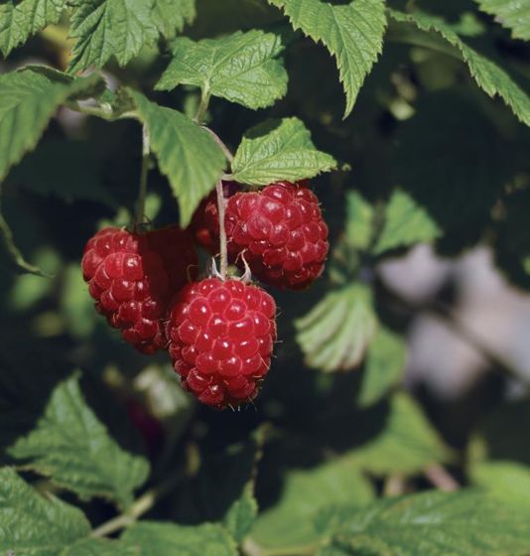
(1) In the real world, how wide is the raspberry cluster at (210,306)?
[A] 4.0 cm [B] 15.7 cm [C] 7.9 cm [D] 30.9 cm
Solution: A
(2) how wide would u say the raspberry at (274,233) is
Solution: 1.8 cm
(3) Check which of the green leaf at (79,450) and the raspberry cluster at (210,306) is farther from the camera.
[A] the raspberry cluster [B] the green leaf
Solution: B
